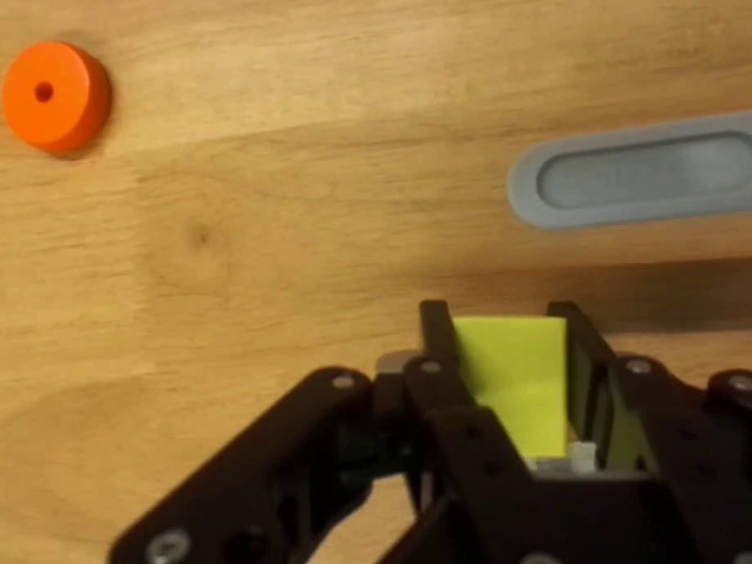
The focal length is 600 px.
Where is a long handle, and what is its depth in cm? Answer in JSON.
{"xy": [647, 167], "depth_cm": 11.8}
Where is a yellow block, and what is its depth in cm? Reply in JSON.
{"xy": [514, 368], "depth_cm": 15.0}
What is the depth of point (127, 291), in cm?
20.6
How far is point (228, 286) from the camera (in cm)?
19.8
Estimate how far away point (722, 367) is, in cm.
16.5
